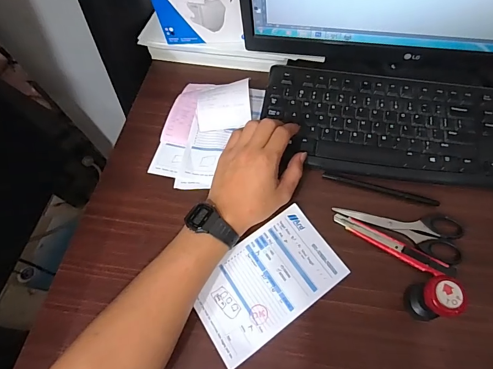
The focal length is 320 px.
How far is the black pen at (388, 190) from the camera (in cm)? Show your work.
Opposite edges: (322, 175), (439, 204)
True span across the line of sight ≈ 15.7 cm
Apparent span = √((439 − 322)² + (204 − 175)²) = 121 px
Distance from the camera = focal length × true span / apparent span = 320 × 15.7 / 121 = 41.5 cm
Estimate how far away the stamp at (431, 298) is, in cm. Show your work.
Opposite edges: (403, 298), (466, 298)
True span across the line of sight ≈ 6.3 cm
Apparent span = 466 − 403 = 63 px
Distance from the camera = focal length × true span / apparent span = 320 × 6.3 / 63 = 32.0 cm
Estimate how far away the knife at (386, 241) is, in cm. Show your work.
Opposite edges: (333, 215), (453, 276)
True span across the line of sight ≈ 15.9 cm
Apparent span = √((453 − 333)² + (276 − 215)²) = 135 px
Distance from the camera = focal length × true span / apparent span = 320 × 15.9 / 135 = 37.7 cm
